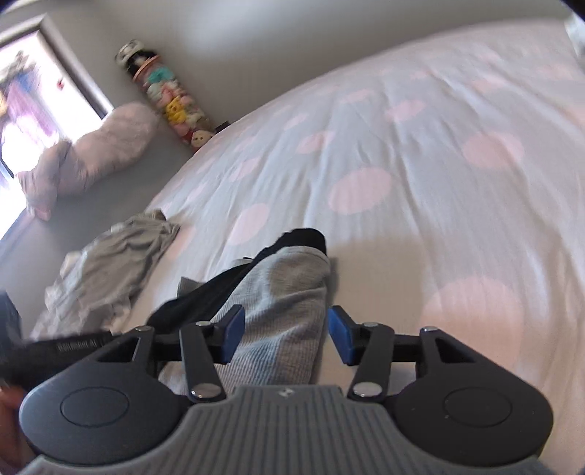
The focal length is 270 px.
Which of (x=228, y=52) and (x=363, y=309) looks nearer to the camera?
(x=363, y=309)

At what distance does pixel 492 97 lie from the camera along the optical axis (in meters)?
0.25

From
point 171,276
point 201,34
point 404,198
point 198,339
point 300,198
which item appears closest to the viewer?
point 198,339

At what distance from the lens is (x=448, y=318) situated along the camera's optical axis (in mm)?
134

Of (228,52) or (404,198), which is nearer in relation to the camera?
(404,198)

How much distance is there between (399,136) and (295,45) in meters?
1.65

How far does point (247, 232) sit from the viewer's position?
0.33m

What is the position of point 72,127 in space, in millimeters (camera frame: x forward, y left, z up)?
(1416, 1605, 876)

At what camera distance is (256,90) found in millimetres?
1765

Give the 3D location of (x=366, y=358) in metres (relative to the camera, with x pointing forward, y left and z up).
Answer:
(0.071, -0.022, -0.032)

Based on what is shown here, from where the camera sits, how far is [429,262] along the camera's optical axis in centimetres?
16.8

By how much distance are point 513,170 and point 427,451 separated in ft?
0.78

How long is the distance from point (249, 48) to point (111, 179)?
1.28 metres

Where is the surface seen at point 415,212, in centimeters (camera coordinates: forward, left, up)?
(20.7, -10.3, 2.7)

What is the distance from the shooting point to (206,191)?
53.3 centimetres

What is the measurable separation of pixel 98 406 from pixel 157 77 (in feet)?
7.42

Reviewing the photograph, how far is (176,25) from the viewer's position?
1.42m

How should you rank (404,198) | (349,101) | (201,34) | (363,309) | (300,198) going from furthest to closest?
1. (201,34)
2. (349,101)
3. (300,198)
4. (404,198)
5. (363,309)

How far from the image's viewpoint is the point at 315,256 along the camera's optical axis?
17.7 cm

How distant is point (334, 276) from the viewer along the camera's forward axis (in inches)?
8.06

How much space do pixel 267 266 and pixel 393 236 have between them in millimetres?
100

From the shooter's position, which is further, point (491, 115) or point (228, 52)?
point (228, 52)

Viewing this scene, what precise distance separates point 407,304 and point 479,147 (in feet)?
0.60
